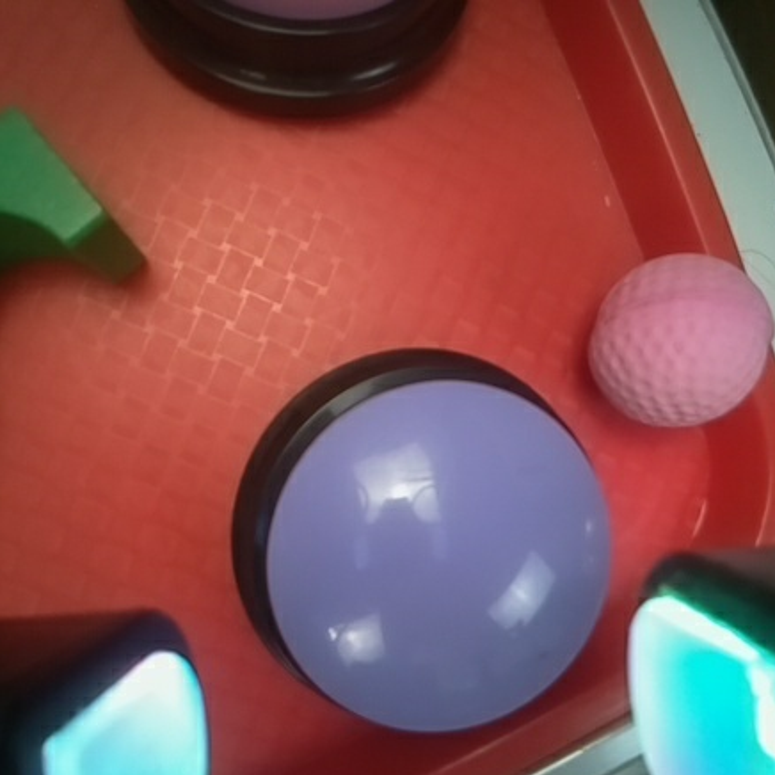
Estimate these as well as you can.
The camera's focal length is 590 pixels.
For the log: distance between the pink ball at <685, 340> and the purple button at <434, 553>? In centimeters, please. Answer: Roughly 7.0 cm in a straight line.
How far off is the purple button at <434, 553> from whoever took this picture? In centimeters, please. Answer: 11.0 cm, roughly.
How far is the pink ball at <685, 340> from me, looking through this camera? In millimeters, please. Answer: 124 mm.
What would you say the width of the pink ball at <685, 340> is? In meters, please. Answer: 0.039 m wide.
